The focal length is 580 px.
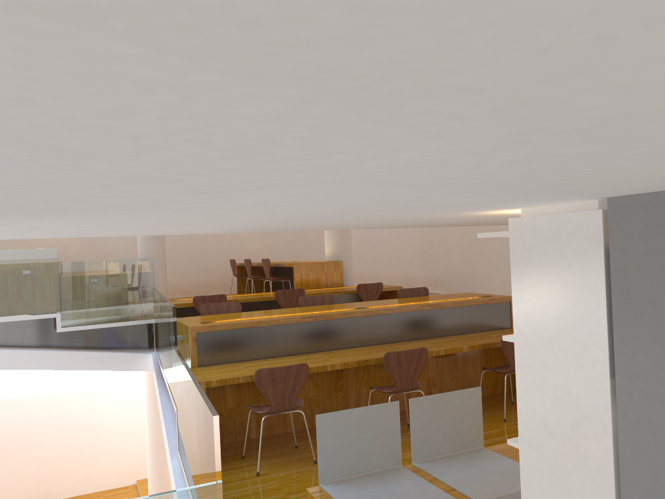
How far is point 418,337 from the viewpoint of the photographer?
5.24 m

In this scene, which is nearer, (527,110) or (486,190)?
(527,110)

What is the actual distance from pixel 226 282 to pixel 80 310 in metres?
4.62

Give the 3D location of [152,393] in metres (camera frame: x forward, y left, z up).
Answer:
(9.00, 2.82, -2.25)

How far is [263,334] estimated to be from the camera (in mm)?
4645

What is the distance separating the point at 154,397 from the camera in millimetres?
9000

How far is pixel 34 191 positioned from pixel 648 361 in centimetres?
134

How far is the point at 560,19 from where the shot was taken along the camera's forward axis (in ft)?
0.88

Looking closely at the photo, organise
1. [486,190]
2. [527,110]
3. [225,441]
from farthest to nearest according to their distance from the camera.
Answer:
[225,441] → [486,190] → [527,110]

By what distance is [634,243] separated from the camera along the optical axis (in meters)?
1.38

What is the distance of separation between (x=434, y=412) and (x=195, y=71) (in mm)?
2920

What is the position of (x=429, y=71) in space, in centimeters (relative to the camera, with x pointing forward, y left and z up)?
(34, -6, 10)

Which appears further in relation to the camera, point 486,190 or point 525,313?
point 525,313

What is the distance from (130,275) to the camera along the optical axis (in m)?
7.18

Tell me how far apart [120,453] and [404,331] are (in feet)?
25.0

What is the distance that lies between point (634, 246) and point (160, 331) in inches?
213

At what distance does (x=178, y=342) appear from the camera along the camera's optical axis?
485cm

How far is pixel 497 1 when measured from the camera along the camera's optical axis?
9.6 inches

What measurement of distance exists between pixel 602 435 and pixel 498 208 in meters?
0.68

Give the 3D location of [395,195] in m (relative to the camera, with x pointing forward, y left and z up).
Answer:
(1.13, -0.12, 0.11)

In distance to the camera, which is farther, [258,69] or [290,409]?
[290,409]

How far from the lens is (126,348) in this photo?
737 cm

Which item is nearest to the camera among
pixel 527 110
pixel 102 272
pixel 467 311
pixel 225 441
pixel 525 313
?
pixel 527 110
